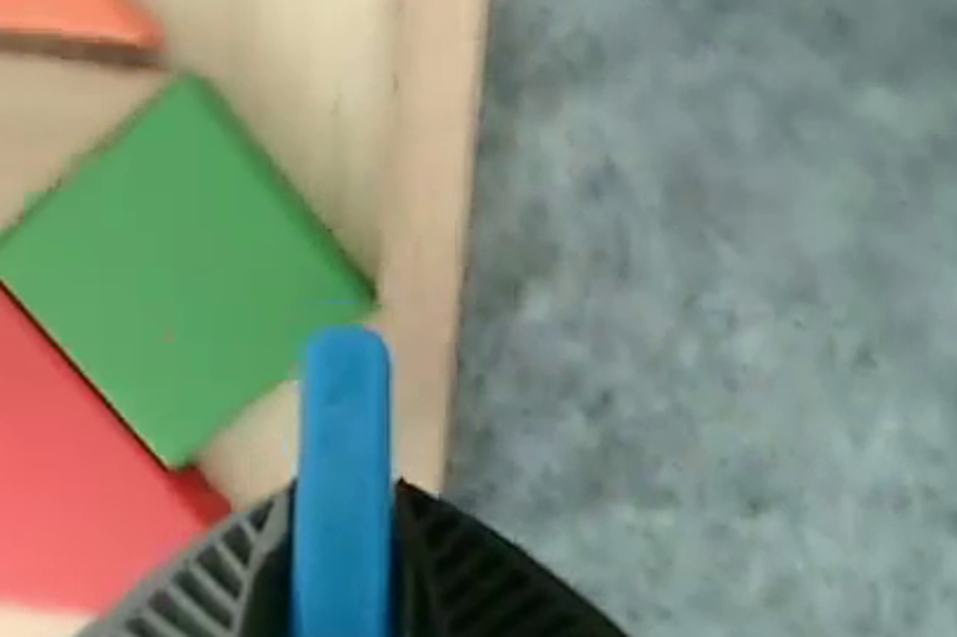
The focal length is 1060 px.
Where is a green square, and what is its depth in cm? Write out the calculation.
Pixel: (173, 263)
Opposite edges: (87, 159), (271, 386)
Size in pixels = sqrt((271 - 87)^2 + (386 - 159)^2) = 292 px
True size ≈ 3.5 cm
Depth = focal length * true size / size in pixels = 1060 * 3.5 / 292 = 12.7 cm
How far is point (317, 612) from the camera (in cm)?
10.3
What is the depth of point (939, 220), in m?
0.132
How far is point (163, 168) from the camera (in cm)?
12.8
